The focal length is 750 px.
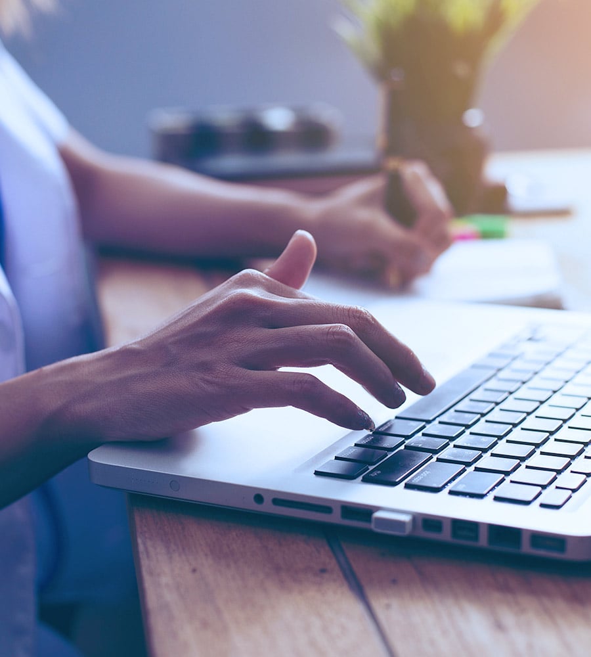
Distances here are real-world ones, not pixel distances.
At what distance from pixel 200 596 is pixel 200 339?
0.16 metres

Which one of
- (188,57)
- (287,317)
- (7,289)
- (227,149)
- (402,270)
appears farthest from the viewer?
(188,57)

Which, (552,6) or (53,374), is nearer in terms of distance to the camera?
(53,374)

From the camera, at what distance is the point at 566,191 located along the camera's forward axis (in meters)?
1.24

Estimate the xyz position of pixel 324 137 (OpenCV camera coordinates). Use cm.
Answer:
(6, -37, 145)

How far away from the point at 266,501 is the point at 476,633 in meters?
0.12

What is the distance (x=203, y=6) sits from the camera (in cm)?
209

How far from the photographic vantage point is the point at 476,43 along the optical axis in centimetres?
111

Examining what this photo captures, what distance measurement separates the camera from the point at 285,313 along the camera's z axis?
1.48ft

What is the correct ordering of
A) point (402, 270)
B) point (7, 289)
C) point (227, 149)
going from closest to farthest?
point (7, 289) < point (402, 270) < point (227, 149)

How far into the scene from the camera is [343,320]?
0.45 metres

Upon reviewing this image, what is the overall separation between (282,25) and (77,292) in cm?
150

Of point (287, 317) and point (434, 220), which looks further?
point (434, 220)

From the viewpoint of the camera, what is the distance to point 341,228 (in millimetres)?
886

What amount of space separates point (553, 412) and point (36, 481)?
1.07ft

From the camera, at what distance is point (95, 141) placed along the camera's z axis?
6.98ft

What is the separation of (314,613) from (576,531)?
4.7 inches

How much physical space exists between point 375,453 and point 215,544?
0.10 meters

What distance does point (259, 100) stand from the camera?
2188mm

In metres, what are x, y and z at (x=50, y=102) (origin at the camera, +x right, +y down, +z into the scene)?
(-0.66, -0.61, 2.04)

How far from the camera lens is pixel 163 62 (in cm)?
210

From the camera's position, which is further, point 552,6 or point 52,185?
point 552,6

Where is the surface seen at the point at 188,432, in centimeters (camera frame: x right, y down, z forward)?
(-6, 6, 45)
